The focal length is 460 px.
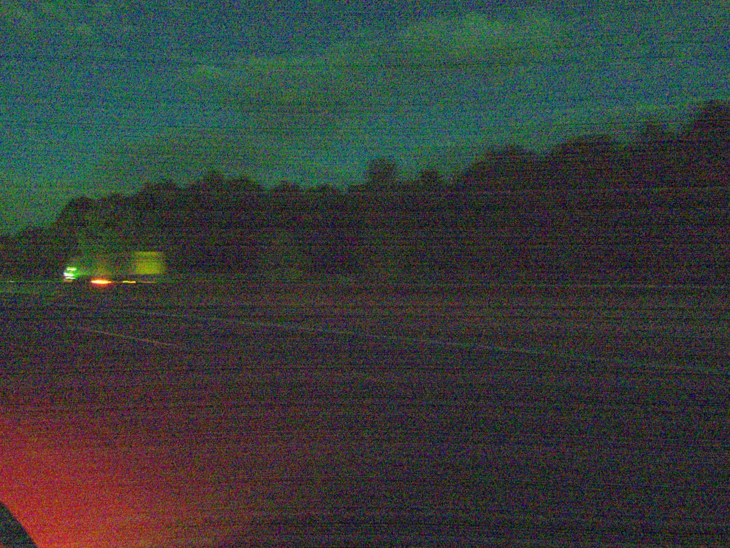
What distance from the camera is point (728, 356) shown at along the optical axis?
7.65 meters

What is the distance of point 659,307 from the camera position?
27.6 feet

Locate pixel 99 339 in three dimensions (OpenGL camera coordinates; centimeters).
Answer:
(-642, -153, -1075)

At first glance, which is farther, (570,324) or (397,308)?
(397,308)

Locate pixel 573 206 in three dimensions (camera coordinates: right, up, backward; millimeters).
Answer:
(23509, 7401, -52379)

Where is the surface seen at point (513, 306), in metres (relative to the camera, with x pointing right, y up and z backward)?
(3.21, -0.69, -10.04)

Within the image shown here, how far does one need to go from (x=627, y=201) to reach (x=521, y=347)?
6119 cm

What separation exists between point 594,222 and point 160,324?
48.8 metres

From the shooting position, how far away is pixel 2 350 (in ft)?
30.2

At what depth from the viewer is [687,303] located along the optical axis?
816 cm

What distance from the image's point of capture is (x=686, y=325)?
8123 millimetres

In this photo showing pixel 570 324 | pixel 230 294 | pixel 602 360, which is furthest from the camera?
pixel 230 294

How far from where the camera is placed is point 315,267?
74.2 meters

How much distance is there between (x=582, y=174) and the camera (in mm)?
55839

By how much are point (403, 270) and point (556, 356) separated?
1790 inches

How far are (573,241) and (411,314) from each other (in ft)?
151

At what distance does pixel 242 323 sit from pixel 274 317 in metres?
1.15

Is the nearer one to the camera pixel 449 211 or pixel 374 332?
pixel 374 332

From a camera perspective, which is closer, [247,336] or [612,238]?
[247,336]

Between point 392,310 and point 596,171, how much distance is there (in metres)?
50.6

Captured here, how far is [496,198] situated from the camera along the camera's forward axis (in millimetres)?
56775

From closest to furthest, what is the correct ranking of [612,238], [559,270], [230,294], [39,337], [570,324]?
[570,324], [39,337], [230,294], [612,238], [559,270]

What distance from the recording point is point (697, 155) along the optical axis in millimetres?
44499
